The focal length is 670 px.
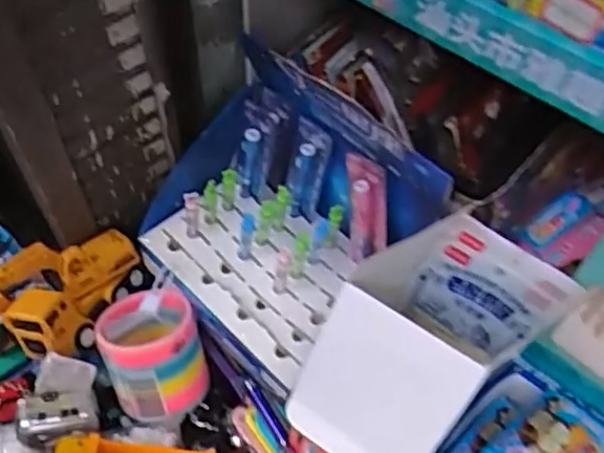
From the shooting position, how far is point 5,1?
0.435m

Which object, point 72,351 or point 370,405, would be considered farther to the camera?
point 72,351

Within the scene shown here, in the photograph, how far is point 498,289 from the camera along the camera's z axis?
0.524 meters

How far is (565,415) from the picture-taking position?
1.868ft

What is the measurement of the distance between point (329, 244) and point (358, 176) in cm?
10.9

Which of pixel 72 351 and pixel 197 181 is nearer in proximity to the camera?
pixel 72 351

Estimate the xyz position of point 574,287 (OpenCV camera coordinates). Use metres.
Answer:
(0.195, 0.044, 0.488)

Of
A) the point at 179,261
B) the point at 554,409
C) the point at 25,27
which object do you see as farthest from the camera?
the point at 179,261

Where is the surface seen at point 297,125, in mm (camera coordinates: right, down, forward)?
(-4, -92, 607)

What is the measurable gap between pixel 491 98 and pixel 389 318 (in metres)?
0.178

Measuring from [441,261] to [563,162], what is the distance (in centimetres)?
13.1

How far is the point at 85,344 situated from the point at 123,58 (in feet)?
0.864

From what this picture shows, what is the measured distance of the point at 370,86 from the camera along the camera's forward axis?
1.831 ft

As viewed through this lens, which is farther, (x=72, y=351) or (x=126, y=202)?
(x=126, y=202)

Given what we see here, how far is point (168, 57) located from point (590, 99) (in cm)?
34.1

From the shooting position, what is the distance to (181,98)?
2.026 ft

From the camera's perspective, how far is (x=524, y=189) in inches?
20.69

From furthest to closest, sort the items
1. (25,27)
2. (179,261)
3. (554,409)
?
(179,261) > (554,409) > (25,27)

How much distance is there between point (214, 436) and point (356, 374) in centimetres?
19.8

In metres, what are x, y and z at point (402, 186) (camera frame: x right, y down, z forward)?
(0.081, -0.033, 0.541)

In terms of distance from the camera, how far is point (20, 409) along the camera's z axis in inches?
22.45

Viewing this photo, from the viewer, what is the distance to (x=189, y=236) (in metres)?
0.649

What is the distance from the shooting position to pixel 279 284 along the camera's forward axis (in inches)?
24.89
